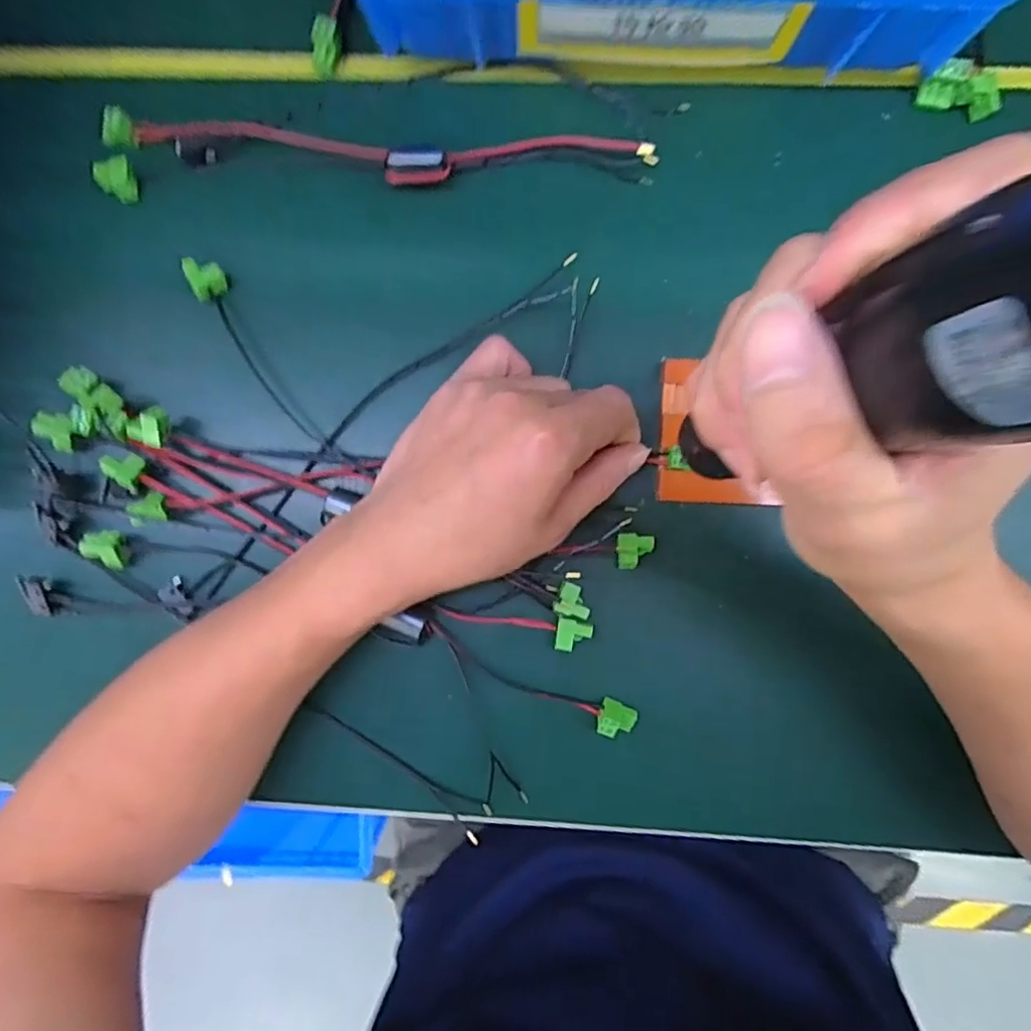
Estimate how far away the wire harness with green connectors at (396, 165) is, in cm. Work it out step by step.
Edges: (102, 130), (656, 165)
True size: about 28.9 cm
Apparent size = sqrt((656 - 102)^2 + (165 - 130)^2) = 555 px
Focal length: about 640 px
Depth = focal length * true size / apparent size = 640 * 28.9 / 555 = 33.3 cm
